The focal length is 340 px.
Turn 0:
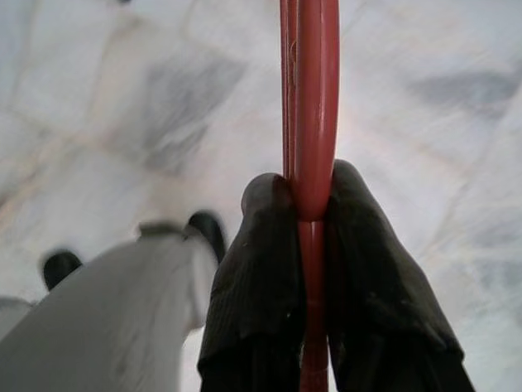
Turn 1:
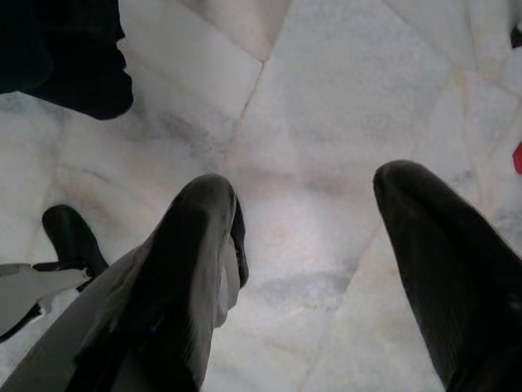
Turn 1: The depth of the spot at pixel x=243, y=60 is 22.7 inches.
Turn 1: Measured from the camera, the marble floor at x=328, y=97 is 23.4 inches away.
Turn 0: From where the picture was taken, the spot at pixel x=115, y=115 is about 24.2 inches away.
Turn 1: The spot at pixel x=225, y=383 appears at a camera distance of 26.2 inches.
